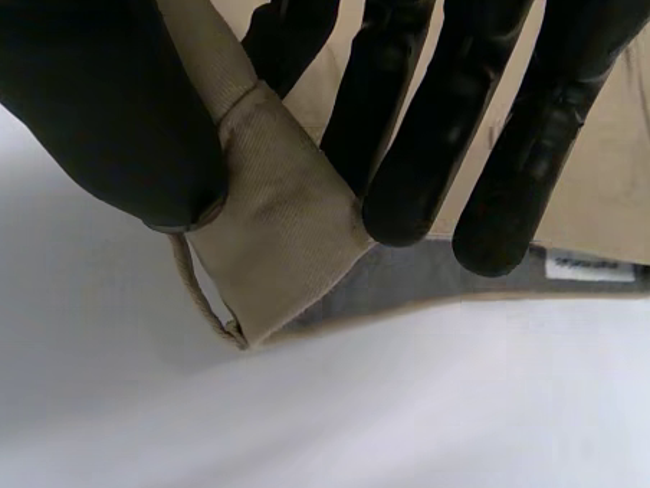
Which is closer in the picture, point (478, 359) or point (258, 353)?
point (258, 353)

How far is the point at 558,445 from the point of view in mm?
283

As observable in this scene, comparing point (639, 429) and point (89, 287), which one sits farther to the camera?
point (639, 429)

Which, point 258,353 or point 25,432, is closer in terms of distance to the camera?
point 25,432

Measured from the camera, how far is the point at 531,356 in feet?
0.937

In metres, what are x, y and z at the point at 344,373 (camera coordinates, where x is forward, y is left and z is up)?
(0.236, -0.008, -0.054)

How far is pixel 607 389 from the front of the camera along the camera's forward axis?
1.007 feet

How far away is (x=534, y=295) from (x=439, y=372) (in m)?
0.073

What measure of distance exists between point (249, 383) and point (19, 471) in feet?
0.269

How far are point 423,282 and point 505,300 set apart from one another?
0.173 feet

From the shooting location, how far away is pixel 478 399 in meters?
0.265

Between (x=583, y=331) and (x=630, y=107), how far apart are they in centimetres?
13.4

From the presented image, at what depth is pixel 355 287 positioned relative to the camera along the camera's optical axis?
0.795ft

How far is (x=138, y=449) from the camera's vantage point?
195 millimetres

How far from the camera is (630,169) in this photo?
32.9 cm

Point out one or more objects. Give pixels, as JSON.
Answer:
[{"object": "tan band", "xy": [285, 213]}]

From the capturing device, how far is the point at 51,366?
187 millimetres

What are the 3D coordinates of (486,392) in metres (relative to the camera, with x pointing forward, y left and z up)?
(0.269, -0.077, -0.071)
